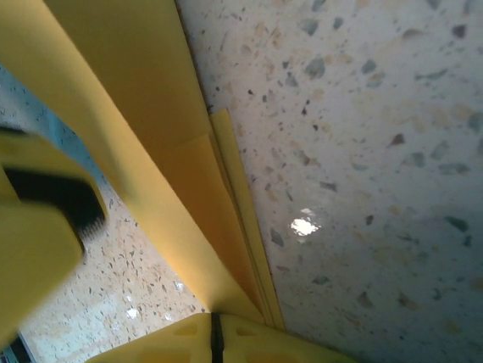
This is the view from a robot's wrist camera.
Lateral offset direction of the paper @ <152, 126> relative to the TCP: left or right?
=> Left.
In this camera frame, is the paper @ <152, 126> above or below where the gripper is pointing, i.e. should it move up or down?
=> Up.
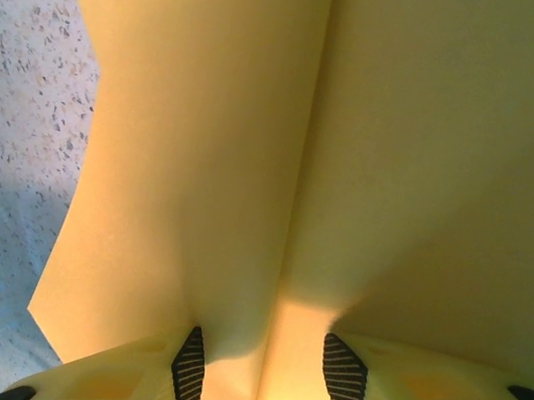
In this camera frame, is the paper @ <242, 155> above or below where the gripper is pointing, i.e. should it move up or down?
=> Up.
